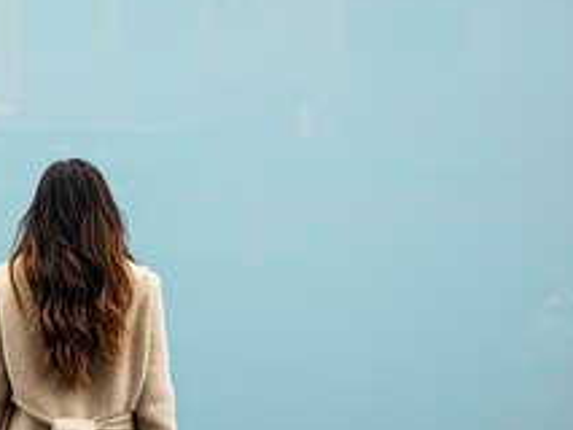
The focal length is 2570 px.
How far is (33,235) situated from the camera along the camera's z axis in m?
7.73

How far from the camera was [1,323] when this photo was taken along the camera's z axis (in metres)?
7.71

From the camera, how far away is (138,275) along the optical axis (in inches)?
308

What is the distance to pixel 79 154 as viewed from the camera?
34.1 feet

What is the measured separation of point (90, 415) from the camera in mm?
7680
